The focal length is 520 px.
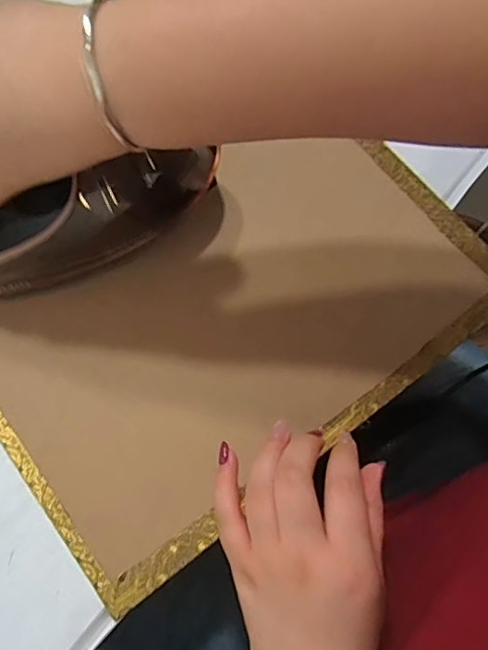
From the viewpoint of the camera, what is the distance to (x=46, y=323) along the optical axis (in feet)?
1.25

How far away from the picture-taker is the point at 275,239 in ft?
1.39

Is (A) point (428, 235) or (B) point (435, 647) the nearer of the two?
(B) point (435, 647)

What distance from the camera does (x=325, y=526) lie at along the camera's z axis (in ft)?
0.91

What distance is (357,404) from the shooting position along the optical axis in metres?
0.38

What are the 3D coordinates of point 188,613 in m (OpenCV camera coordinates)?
(-0.055, 0.282, 0.485)

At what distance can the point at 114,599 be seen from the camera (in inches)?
12.44

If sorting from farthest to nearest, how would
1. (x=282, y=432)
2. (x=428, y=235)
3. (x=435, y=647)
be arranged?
(x=428, y=235)
(x=282, y=432)
(x=435, y=647)

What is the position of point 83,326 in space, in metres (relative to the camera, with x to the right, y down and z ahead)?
(-0.121, 0.002, 0.379)

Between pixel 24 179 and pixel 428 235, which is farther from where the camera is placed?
pixel 428 235

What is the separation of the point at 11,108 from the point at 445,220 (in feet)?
1.11

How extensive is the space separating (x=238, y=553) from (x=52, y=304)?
8.84 inches

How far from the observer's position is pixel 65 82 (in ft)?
0.80

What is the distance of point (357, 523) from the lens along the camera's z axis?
0.28m

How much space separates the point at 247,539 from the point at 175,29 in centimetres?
25.7

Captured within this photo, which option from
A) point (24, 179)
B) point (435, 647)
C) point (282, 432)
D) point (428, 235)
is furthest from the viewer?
point (428, 235)

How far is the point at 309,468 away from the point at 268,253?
0.616 feet

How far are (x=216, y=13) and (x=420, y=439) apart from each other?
0.36 metres

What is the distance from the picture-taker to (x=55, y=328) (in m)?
0.38

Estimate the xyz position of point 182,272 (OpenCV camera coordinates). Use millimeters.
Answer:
(-48, -39, 398)

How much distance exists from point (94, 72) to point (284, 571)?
0.26 m

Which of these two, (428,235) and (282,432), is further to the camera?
(428,235)

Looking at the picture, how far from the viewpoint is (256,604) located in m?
0.29
